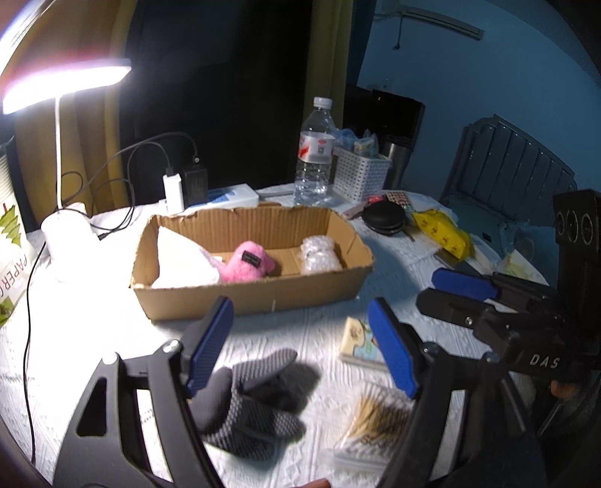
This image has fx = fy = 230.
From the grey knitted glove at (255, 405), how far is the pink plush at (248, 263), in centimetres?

16.2

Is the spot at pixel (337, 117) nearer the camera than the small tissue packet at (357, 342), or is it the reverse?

small tissue packet at (357, 342)

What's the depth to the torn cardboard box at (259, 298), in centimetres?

22.1

